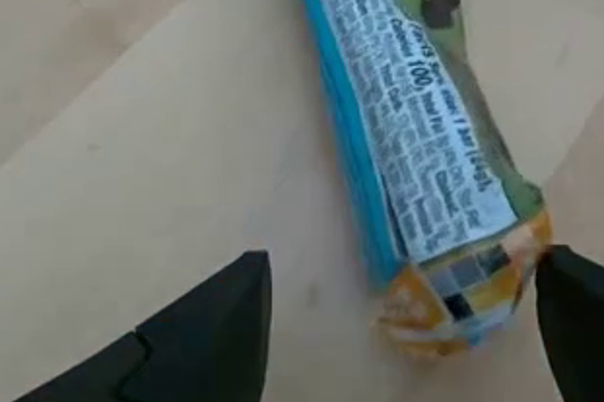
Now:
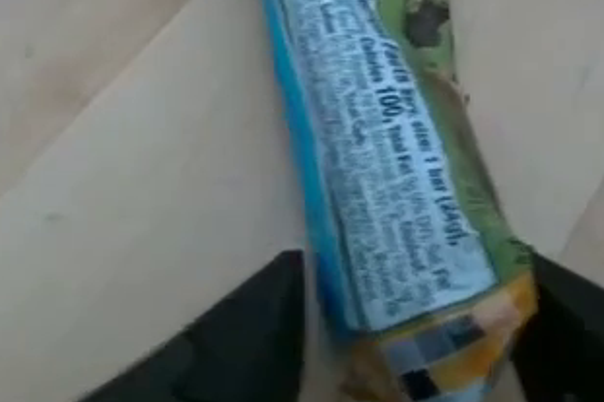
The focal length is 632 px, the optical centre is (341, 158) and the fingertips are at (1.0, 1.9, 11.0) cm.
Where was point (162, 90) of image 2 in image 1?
[193, 42]
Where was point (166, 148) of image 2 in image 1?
[197, 94]
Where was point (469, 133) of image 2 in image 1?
[483, 101]
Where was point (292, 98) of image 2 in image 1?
[331, 68]
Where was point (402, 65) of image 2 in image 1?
[427, 42]
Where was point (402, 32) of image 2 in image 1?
[421, 14]
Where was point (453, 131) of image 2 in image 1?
[472, 99]
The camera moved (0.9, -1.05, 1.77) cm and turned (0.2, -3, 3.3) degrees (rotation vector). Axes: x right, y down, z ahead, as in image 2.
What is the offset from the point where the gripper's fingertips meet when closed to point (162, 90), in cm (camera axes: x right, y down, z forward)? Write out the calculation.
Match in image 1: (193, 42)
Lens distortion: small
Without the rotation = (193, 42) rotated by (-0.2, 3, -3.3) degrees = (221, 53)
Disparity in x = 221 − 162 = 59 px
Pixels from centre = 221 − 341 = -120 px
Depth = (focal length × move right − pixels from centre × move ahead) ÷ disparity = (632 × 0.9 − (-120) × 1.77) ÷ 59 = (568.8 − (-212.4)) ÷ 59 = 781.2 ÷ 59 = 13.2 cm
Right of the camera = (x − centre x) × depth ÷ focal length = (162 − 341) × 13.2 ÷ 632 = -3.7 cm
Down from the camera = (y − centre y) × depth ÷ focal length = (90 − 158) × 13.2 ÷ 632 = -1.4 cm
From the fingertips = (right, down, depth) − fingertips = (-3.7, -1.4, 13.2) − (1.0, 1.9, 11.0) = (-4.7, -3.3, 2.2) cm
Between the fingers? no
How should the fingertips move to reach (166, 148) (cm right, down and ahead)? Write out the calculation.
Match in image 1: (197, 94)
Lens distortion: small
Without the rotation = (197, 94) rotated by (-0.2, 3, -3.3) degrees = (228, 104)
Disparity in x = 228 − 166 = 62 px
Pixels from centre = 228 − 341 = -113 px
Depth = (focal length × move right − pixels from centre × move ahead) ÷ disparity = (632 × 0.9 − (-113) × 1.77) ÷ 62 = (568.8 − (-200.01)) ÷ 62 = 768.81 ÷ 62 = 12.4 cm
Right of the camera = (x − centre x) × depth ÷ focal length = (166 − 341) × 12.4 ÷ 632 = -3.4 cm
Down from the camera = (y − centre y) × depth ÷ focal length = (148 − 158) × 12.4 ÷ 632 = -0.2 cm
From the fingertips = (right, down, depth) − fingertips = (-3.4, -0.2, 12.4) − (1.0, 1.9, 11.0) = (-4.4, -2.1, 1.4) cm
Between the fingers? no
